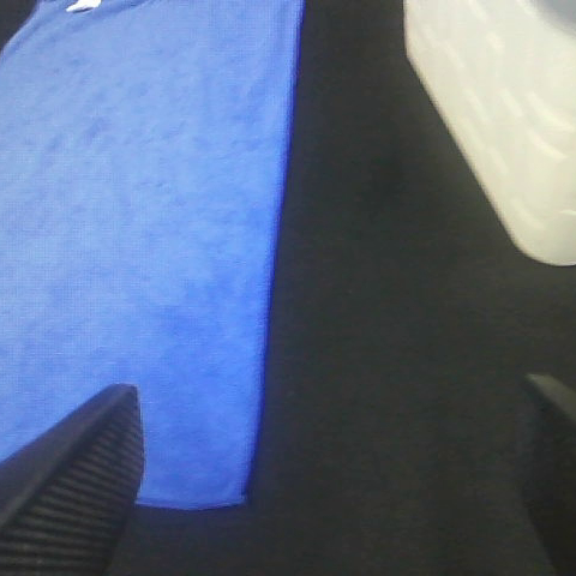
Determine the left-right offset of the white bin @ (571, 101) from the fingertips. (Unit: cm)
right by 12.6cm
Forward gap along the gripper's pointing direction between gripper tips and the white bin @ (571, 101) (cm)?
~20.3cm
